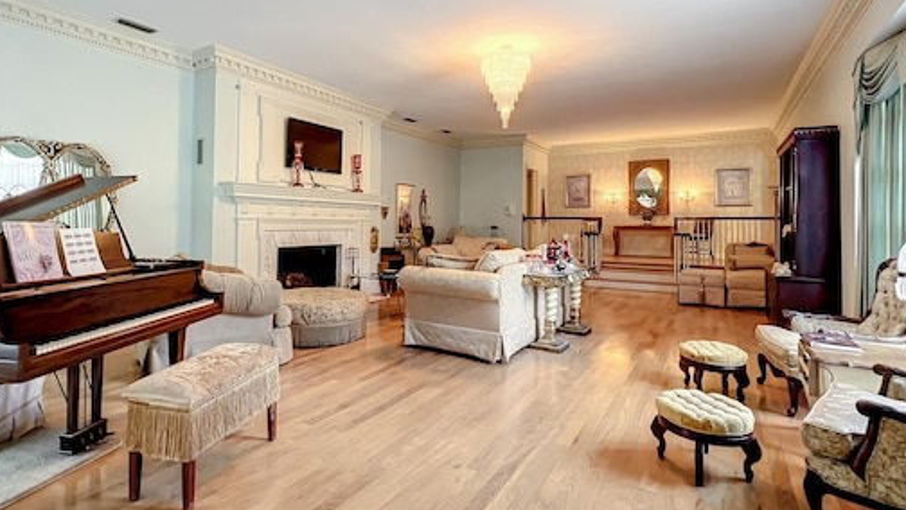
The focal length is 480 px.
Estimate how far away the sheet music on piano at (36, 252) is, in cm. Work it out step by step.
Edges: (32, 221), (32, 282)
True size ≈ 26.6 cm
Size in pixels = 282 - 221 = 61 px
Depth = focal length * true size / size in pixels = 480 * 26.6 / 61 = 209.3 cm
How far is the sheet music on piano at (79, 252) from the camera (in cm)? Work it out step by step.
Edges: (75, 227), (86, 276)
True size ≈ 24.2 cm
Size in pixels = sqrt((86 - 75)^2 + (276 - 227)^2) = 50 px
Depth = focal length * true size / size in pixels = 480 * 24.2 / 50 = 232.3 cm
